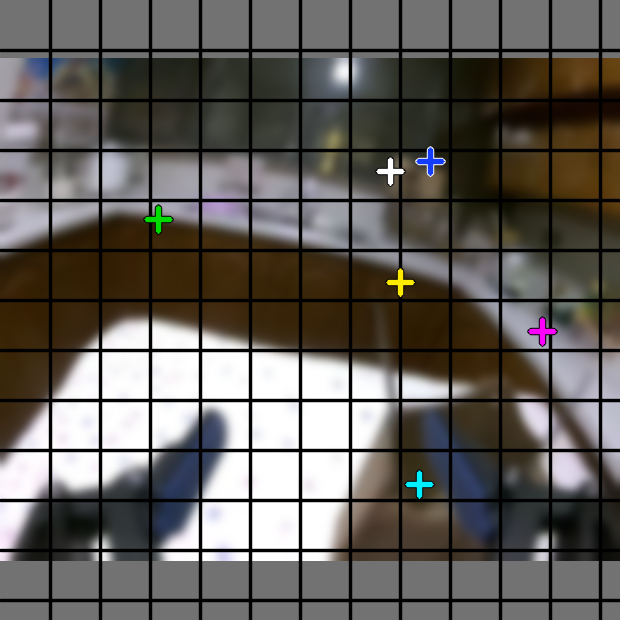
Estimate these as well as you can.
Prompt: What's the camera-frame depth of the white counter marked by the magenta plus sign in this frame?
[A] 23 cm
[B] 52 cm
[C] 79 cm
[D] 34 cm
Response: C

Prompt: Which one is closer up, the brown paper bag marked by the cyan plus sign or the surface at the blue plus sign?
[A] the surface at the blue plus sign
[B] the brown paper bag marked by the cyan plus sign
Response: B

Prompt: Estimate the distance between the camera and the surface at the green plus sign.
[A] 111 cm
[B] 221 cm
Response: A

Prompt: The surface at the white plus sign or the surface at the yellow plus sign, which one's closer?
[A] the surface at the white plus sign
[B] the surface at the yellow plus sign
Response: B

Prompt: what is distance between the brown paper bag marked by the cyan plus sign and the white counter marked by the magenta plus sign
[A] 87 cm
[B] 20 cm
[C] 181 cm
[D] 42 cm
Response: A

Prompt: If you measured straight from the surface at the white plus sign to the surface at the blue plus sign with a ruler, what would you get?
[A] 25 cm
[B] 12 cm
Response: A

